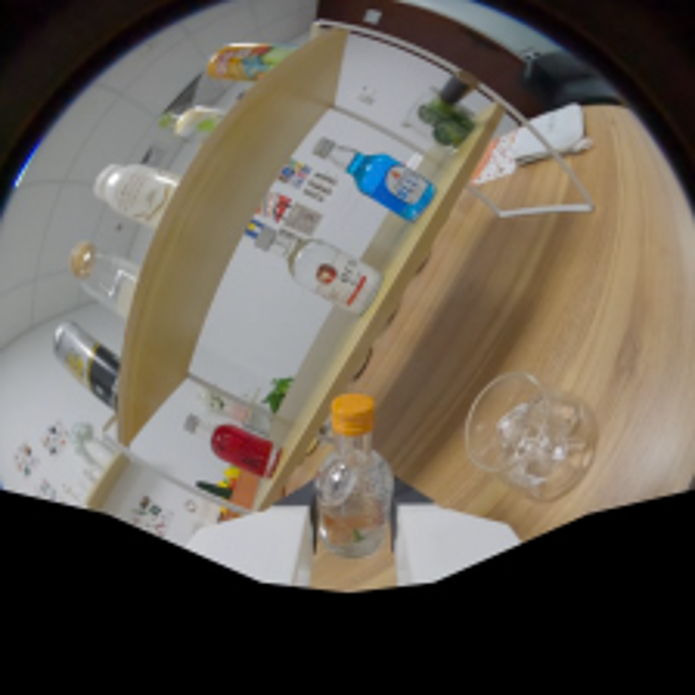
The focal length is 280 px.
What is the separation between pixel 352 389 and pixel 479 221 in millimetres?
463

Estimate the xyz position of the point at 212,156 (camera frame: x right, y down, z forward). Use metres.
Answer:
(-0.098, -0.139, 0.138)

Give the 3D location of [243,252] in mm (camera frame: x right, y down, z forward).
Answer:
(-775, -720, 1828)

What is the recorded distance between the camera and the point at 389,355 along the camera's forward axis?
534 millimetres

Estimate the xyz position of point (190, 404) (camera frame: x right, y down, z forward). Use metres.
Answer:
(-0.908, 0.322, 1.360)

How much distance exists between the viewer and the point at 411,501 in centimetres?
9.8

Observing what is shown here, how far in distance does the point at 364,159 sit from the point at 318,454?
2.056 feet

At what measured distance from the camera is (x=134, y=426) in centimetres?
21.7

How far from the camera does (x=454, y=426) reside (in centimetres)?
27.8

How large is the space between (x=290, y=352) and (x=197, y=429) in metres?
1.900

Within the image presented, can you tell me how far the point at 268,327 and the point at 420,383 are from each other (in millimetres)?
1799

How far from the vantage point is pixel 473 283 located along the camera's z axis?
0.368 metres

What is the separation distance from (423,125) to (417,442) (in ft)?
1.147

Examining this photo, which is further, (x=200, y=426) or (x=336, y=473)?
(x=200, y=426)

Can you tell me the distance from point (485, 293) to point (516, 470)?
272mm

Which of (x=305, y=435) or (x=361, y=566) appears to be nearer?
(x=305, y=435)

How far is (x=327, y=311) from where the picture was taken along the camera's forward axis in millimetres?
2036

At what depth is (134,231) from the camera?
1594 mm

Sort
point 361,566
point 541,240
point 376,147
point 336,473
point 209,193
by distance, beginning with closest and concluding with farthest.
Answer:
1. point 336,473
2. point 209,193
3. point 541,240
4. point 361,566
5. point 376,147

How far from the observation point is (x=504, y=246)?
1.062ft

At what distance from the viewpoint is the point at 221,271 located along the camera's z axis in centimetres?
32.2

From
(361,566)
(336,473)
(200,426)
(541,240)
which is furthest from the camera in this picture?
(361,566)

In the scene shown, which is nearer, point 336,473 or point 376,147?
point 336,473
